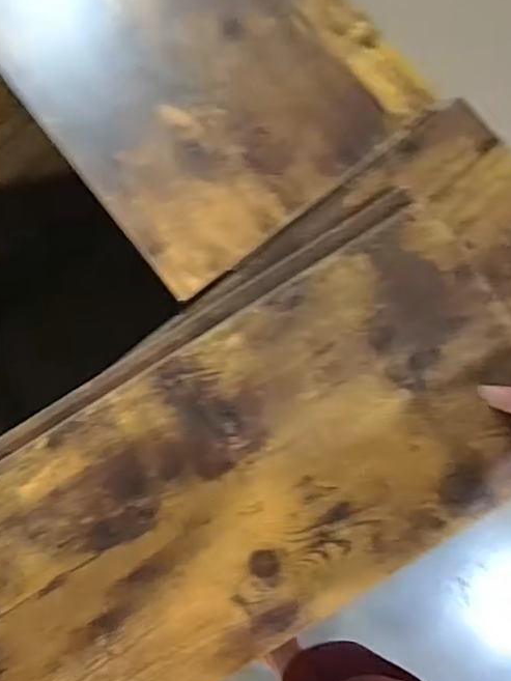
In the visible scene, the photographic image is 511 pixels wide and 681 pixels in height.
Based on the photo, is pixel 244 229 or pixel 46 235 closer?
pixel 244 229

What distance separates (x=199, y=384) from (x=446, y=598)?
1.102 metres

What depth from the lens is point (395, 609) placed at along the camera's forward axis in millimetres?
1396

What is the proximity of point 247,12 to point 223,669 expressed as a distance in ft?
2.043

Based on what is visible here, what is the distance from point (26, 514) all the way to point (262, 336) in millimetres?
268

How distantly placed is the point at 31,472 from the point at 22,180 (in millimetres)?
517

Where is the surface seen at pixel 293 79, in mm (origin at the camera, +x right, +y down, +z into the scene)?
(29, -249, 645)

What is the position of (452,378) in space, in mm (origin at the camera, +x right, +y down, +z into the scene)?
(166, 39, 572)

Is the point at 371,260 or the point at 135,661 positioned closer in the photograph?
the point at 135,661

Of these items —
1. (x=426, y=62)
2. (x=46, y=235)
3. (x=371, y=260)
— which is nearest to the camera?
(x=371, y=260)

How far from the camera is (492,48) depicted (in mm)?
1441

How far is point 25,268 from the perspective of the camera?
2.972 feet

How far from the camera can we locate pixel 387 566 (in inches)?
21.22

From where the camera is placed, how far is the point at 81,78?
24.15 inches

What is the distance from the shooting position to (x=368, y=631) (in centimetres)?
138.2

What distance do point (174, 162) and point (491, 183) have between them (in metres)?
0.302

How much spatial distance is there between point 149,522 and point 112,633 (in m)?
0.104

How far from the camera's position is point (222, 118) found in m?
0.619

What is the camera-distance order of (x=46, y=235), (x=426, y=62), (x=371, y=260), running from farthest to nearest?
(x=426, y=62) → (x=46, y=235) → (x=371, y=260)

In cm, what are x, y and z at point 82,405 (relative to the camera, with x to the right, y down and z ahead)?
(-16.3, 6.3, 54.0)

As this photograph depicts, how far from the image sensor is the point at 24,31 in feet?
2.026

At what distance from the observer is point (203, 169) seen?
0.603 metres

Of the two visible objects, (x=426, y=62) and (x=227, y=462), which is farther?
(x=426, y=62)
